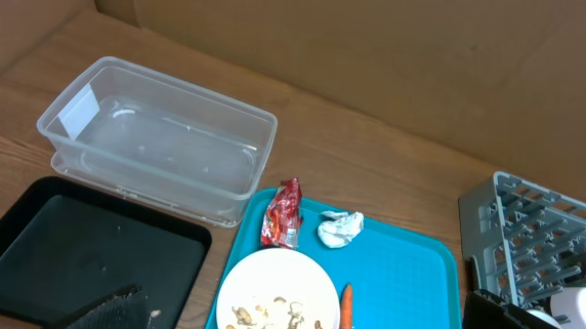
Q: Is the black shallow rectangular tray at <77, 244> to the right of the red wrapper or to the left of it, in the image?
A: left
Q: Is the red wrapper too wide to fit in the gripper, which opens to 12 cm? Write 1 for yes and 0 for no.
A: 0
